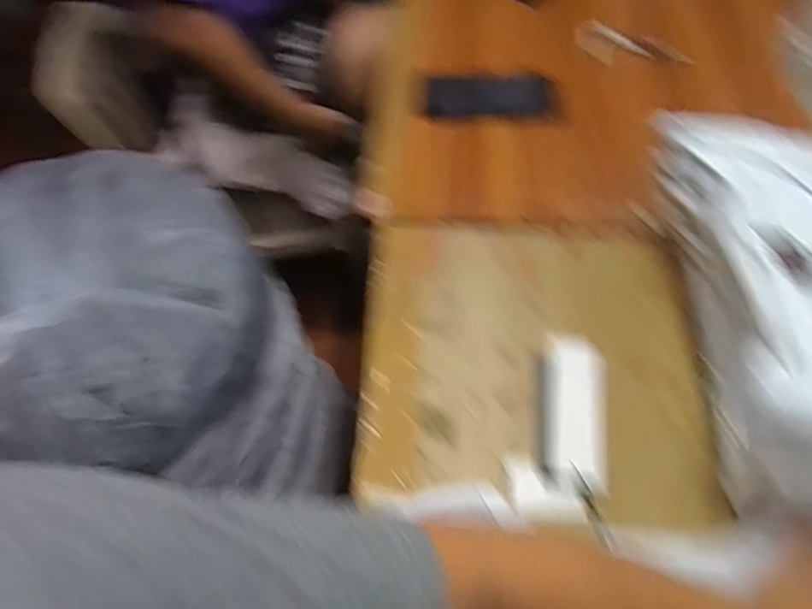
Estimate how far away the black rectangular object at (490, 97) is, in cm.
68.5
